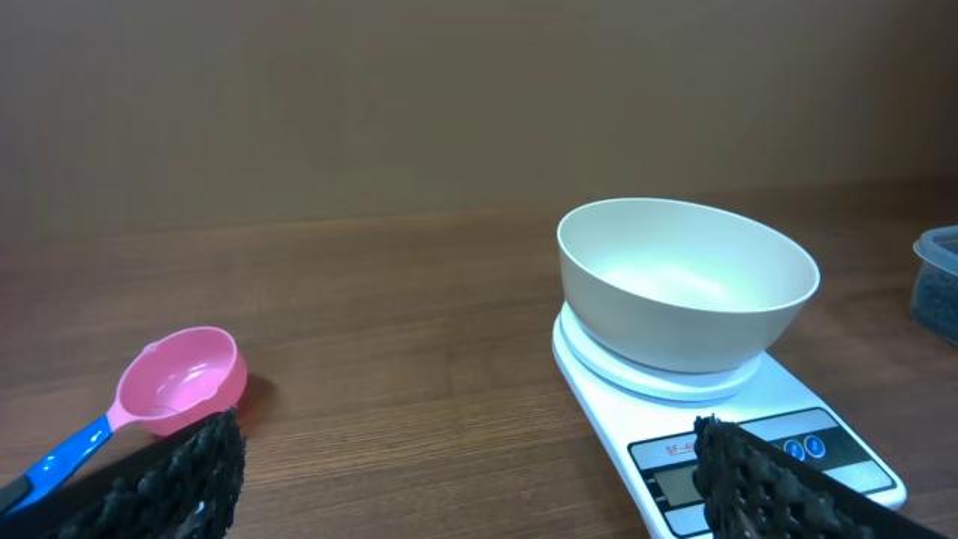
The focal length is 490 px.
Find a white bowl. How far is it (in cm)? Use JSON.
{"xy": [690, 283], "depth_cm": 39.7}
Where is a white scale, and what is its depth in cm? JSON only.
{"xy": [644, 403], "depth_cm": 31.1}
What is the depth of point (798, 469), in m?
0.07
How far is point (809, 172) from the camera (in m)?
0.74
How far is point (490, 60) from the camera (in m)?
0.56
